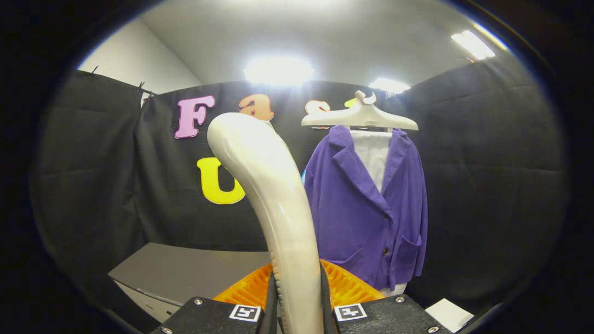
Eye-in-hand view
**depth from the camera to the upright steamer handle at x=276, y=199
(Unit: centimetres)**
10.5 centimetres

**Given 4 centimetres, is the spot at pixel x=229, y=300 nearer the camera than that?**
No

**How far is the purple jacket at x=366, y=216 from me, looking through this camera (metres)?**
0.416 metres

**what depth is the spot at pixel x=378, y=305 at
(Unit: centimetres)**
5.3 centimetres

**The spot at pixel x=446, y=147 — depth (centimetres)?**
60.3 centimetres

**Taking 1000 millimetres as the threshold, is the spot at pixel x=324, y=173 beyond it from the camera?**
No

